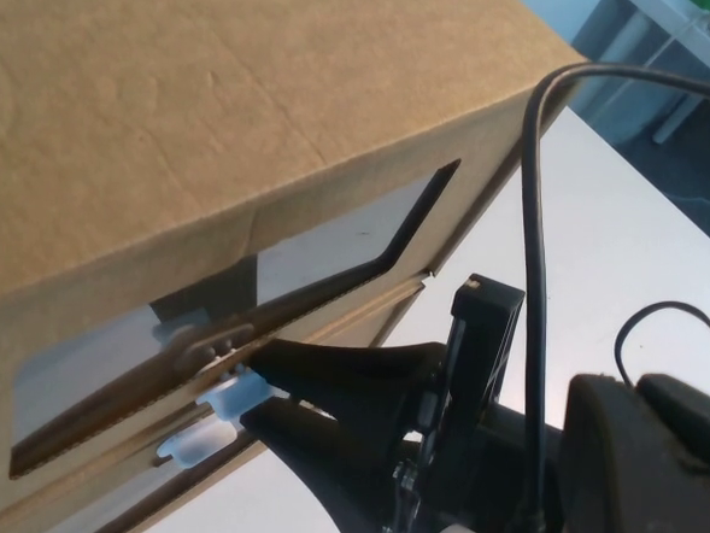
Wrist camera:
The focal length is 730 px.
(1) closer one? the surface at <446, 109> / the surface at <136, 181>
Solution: the surface at <136, 181>
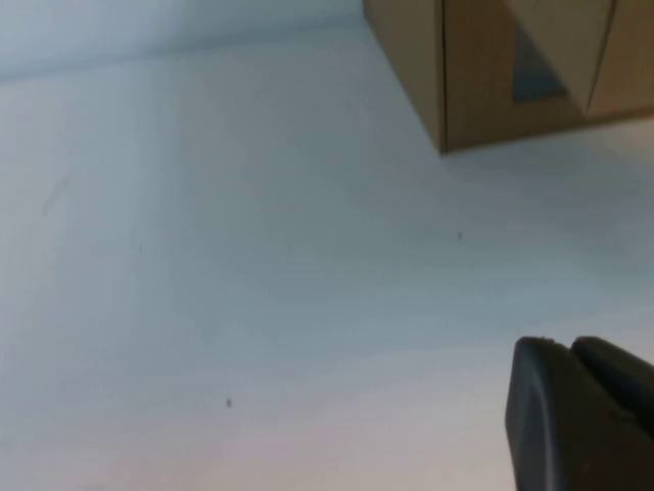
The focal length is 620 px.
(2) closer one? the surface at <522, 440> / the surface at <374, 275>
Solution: the surface at <522, 440>
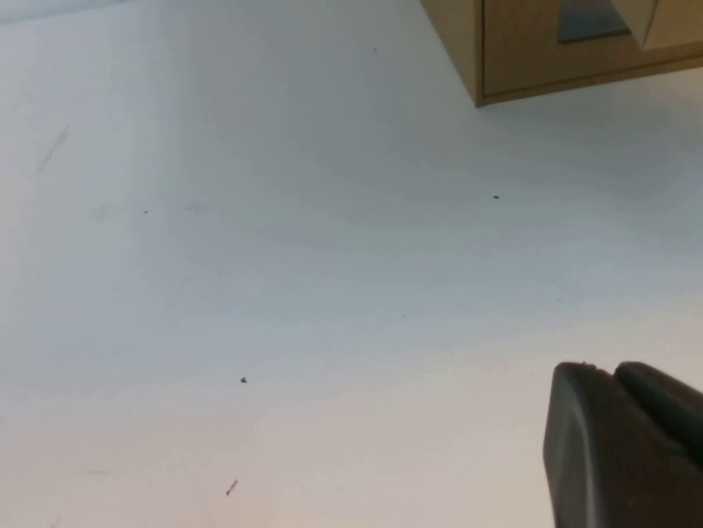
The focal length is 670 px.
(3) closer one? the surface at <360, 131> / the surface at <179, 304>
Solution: the surface at <179, 304>
